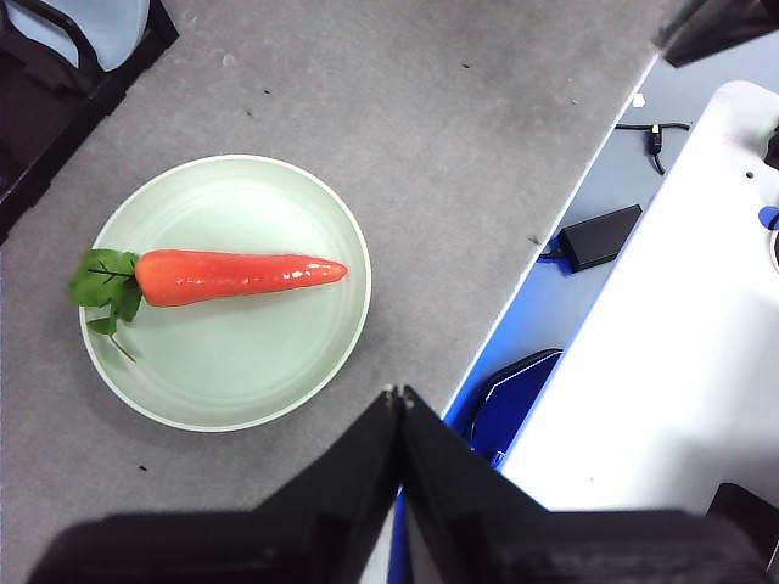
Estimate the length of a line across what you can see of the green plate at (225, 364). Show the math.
True size ≈ 19.6 cm
Edge pixels: (199, 429), (255, 156)
Size in the image = √((255 - 199)² + (429 - 156)²) = 279 px
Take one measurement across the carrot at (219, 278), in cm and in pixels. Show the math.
True size ≈ 13.4 cm
Edge pixels: (135, 278), (341, 278)
Size in the image = 341 - 135 = 206 px
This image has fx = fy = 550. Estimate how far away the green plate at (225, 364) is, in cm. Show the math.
Distance from the camera = focal length · true size / size in the image = 550 · 19.6 / 279 = 38.6 cm
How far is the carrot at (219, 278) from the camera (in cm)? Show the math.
Distance from the camera = focal length · true size / size in the image = 550 · 13.4 / 206 = 35.8 cm
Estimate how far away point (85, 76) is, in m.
0.424
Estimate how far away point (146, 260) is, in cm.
36.1
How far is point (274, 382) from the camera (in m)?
0.382
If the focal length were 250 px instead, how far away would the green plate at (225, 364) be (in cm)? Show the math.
Distance from the camera = focal length · true size / size in the image = 250 · 19.6 / 279 = 17.6 cm
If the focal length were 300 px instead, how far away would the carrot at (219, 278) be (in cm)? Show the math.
Distance from the camera = focal length · true size / size in the image = 300 · 13.4 / 206 = 19.5 cm
